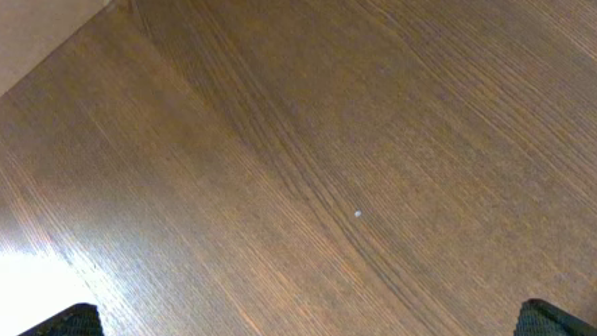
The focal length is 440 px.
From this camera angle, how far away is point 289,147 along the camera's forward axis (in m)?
0.40

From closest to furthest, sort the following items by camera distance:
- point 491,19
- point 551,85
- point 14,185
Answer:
point 551,85 < point 491,19 < point 14,185

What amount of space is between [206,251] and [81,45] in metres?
0.27

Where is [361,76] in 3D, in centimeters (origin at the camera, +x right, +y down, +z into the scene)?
(6.0, -8.6, 41.0)

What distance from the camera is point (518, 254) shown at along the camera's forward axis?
0.35 meters

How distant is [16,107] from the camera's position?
0.47m

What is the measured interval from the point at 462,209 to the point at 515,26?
18.1cm

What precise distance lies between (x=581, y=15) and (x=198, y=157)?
376 millimetres

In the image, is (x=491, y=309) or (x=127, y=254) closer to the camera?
(x=491, y=309)

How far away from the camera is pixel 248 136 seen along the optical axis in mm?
414

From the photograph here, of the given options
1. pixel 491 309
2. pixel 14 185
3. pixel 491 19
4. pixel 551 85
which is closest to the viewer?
pixel 491 309

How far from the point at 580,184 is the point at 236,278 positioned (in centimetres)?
30.0

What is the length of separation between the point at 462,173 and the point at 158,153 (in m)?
0.28

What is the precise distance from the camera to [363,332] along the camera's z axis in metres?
0.35

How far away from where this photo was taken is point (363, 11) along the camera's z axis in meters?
0.43

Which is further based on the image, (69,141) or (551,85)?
(69,141)

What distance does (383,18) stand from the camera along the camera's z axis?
1.383 feet

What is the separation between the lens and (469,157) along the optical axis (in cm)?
37.4

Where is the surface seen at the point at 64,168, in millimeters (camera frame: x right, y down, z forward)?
(-232, 0, 439)

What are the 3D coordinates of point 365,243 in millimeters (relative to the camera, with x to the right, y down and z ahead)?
(57, 64, 371)

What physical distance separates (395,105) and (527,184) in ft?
0.43

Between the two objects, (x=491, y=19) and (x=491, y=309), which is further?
(x=491, y=19)

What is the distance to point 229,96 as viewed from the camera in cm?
42.8
